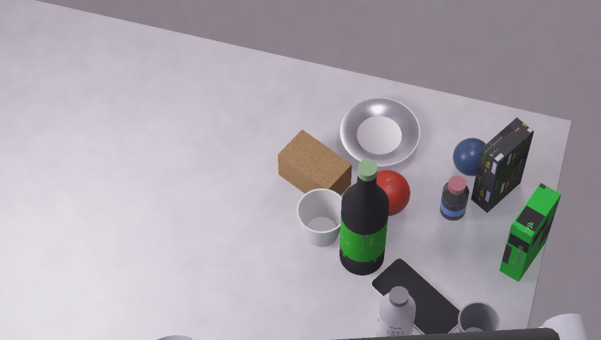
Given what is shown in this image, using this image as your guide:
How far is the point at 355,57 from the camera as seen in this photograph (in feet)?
11.826

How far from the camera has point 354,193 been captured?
7.180 feet

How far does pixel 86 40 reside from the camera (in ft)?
8.582

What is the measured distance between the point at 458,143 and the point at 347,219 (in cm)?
32.2

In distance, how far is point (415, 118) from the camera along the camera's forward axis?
250.5cm

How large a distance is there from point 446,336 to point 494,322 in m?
0.507

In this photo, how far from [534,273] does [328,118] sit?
0.462 meters

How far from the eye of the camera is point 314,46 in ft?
11.882

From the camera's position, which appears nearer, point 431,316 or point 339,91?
point 431,316

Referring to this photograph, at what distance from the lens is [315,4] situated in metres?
3.687

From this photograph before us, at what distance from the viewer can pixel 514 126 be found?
90.96 inches

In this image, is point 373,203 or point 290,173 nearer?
point 373,203

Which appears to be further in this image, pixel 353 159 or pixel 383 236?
pixel 353 159

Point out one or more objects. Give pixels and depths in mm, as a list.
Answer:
- box [313,166]: 2396 mm

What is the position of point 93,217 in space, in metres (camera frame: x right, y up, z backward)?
(-0.358, -0.081, -2.432)

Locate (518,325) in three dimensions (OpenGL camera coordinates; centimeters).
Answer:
(36.0, -25.7, -232.5)

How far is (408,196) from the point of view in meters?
2.392

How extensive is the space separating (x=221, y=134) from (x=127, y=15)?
4.105 ft
